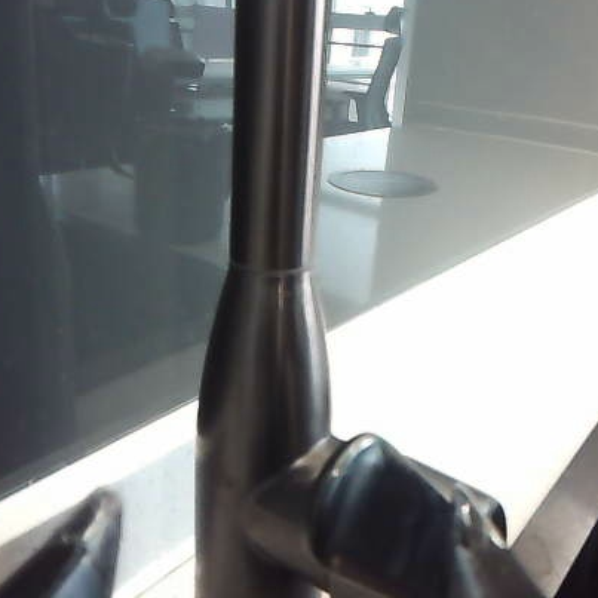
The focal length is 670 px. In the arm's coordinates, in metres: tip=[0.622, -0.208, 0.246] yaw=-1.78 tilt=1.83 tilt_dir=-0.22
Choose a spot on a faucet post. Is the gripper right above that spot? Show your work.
Faucet post: pixel (269, 183)
Going straight down, the gripper lands: below the picture
Gap right in the picture ≈ -0.012 m
Gap up in the picture ≈ 0.089 m
Picture right, in the arm's axes = (cos(yaw), sin(yaw)) = (cos(-1.78), sin(-1.78)) = (-0.208, -0.978)
Picture up, in the arm's axes = (-sin(yaw), cos(yaw)) = (0.978, -0.208)
Move = gap right · picture right + gap up · picture up = -0.012 · (-0.208, -0.978) + 0.089 · (0.978, -0.208) = (0.090, -0.007) m
Target = tip + move = (0.622, -0.208) + (0.090, -0.007) = (0.712, -0.215) m
Distance to move = √(0.090² + (-0.007)²) = 0.090 m
Lined up (within 0.02 m)? 0.090 ≥ 0.02, so no
